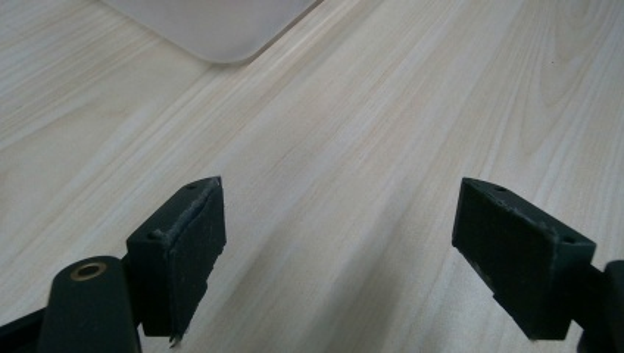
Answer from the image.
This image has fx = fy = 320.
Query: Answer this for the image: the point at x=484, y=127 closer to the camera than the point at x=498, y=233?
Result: no
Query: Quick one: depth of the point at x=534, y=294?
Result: About 0.069 m from the camera.
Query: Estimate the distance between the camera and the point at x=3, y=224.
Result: It's about 0.125 m away.
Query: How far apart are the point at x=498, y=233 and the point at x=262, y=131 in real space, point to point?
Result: Roughly 0.109 m in a straight line.
